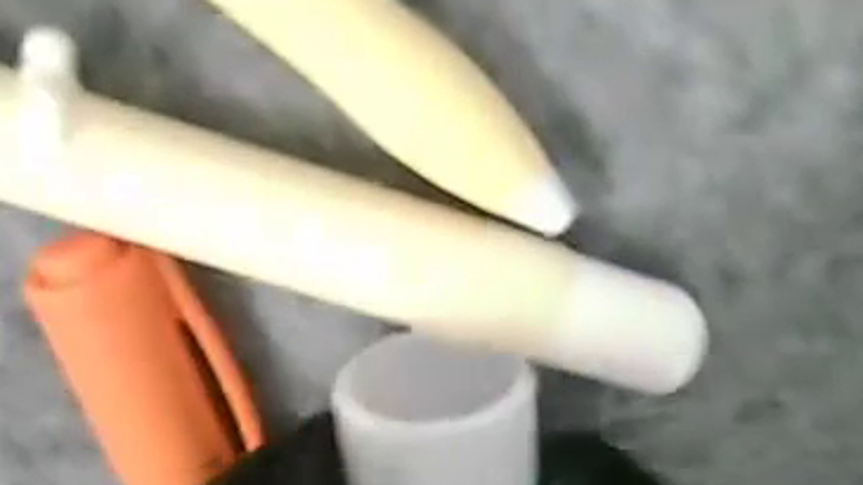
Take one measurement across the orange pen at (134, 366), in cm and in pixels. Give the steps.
Actual span ≈ 1.7 cm
Edge pixels: (77, 396), (218, 323)
Span in the image = √((218 - 77)² + (396 - 323)²) = 159 px
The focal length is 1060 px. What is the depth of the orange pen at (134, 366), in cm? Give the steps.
Depth = focal length × actual span / span in the image = 1060 × 1.7 / 159 = 11.3 cm
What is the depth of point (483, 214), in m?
0.112
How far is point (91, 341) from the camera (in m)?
0.111
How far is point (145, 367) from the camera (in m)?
0.114
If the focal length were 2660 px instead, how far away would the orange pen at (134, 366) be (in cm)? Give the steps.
Depth = focal length × actual span / span in the image = 2660 × 1.7 / 159 = 28.4 cm
